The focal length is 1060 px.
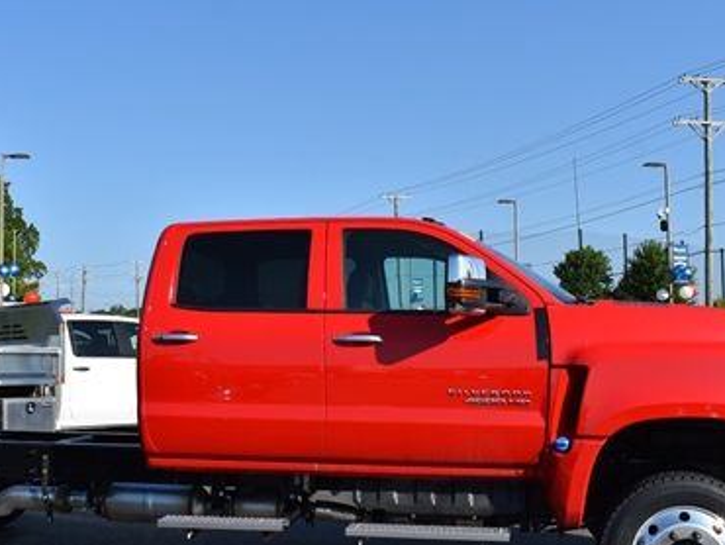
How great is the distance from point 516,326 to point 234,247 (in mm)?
1715

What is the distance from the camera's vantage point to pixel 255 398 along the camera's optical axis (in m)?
5.93

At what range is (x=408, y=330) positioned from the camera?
5874 mm

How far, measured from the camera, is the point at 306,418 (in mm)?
5869

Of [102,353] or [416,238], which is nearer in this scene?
[416,238]

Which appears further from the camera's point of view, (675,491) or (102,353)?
(102,353)

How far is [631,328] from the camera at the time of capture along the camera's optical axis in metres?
5.76

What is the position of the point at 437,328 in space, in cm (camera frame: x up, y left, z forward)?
(-31, -41, 585)

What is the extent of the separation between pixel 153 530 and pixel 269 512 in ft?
9.11

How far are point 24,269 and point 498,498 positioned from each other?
66520mm

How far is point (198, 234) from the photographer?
6.38 metres

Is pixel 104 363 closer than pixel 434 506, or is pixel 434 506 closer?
pixel 434 506

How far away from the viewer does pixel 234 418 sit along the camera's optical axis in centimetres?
593

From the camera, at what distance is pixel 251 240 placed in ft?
20.7

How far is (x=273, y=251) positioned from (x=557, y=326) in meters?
1.68

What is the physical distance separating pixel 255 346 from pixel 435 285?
3.52ft

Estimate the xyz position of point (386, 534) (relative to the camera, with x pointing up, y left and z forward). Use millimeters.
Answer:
(-1395, -130, 5647)

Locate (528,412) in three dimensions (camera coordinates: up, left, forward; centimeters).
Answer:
(-75, -88, 573)

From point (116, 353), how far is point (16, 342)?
208cm

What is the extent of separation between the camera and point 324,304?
19.7 feet

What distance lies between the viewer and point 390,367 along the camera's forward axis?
582cm
